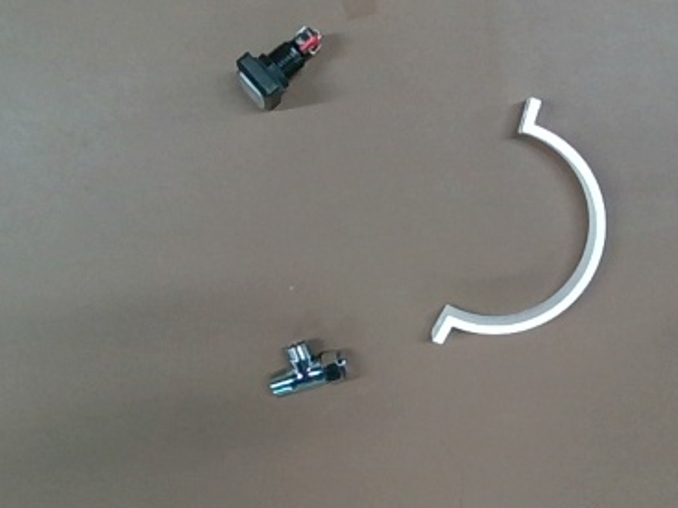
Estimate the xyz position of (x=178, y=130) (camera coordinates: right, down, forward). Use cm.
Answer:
(-12.0, -9.3, 55.1)

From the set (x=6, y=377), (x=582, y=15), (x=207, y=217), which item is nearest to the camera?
(x=582, y=15)

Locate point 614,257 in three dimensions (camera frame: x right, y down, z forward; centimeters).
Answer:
(21.0, 0.3, 53.0)

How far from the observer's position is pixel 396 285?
0.550 metres

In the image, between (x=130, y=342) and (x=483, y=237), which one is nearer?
(x=483, y=237)

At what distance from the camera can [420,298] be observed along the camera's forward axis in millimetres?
550

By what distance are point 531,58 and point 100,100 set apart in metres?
0.323

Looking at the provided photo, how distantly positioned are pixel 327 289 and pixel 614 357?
22.9 centimetres

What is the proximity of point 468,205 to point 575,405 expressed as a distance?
0.588 feet

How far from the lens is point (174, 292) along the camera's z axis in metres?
0.569

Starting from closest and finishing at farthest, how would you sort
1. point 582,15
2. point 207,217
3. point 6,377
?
point 582,15, point 207,217, point 6,377

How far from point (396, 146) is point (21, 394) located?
36.0cm

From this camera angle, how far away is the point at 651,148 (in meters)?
0.516

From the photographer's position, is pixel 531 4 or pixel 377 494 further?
pixel 377 494

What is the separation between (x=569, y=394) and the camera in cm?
54.8

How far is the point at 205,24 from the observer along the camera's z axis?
537 mm

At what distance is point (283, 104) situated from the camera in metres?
0.540

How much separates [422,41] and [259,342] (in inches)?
10.26

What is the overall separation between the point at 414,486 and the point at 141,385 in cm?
23.3

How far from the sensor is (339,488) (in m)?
0.579

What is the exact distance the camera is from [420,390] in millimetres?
560

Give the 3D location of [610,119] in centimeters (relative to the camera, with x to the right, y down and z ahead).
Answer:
(20.1, -10.0, 51.6)
